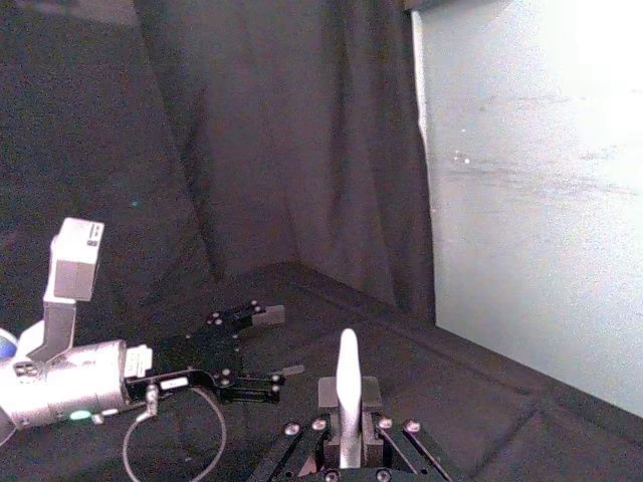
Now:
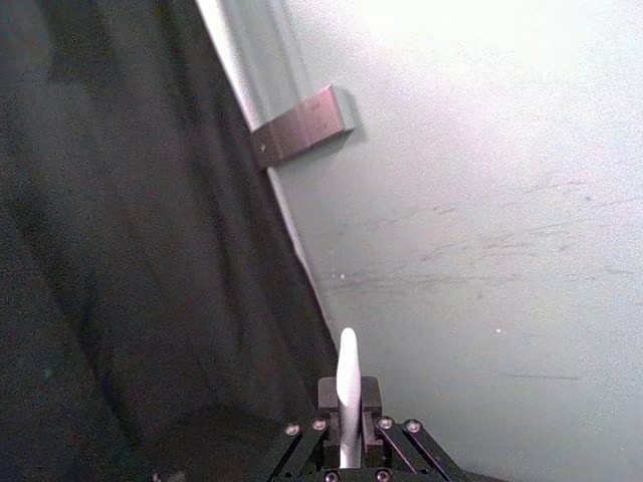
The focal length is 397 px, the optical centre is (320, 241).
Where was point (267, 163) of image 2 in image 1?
[414, 5]
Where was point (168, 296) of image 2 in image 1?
[273, 139]
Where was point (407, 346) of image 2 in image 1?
[519, 255]
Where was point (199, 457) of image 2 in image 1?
[280, 302]
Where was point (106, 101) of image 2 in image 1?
out of view
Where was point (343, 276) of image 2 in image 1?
[467, 161]
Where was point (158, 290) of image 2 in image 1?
[264, 129]
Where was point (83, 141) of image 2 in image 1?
out of view
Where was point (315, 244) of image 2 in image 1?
[445, 117]
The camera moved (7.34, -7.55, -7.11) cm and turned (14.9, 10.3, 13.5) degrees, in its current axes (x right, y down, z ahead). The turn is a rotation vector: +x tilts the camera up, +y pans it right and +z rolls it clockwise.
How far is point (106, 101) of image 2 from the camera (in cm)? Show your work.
Match in image 1: out of view, so can't triangulate
Depth by eye ~ 80.2 cm
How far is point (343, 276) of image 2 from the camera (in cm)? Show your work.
Match in image 1: (467, 161)
Lens distortion: small
Corrected for the turn = (467, 161) rotated by (-14.9, -10.3, -13.5) degrees = (379, 244)
Parallax in x = 379 - 343 = 36 px
Pixels from centre = 379 - 320 = 59 px
Depth = (focal length * move right - pixels from centre * move ahead) / parallax = (397 * 7.34 - 59 * (-7.11)) / 36 = (2913.98 - (-419.49)) / 36 = 3333.47 / 36 = 92.6 cm
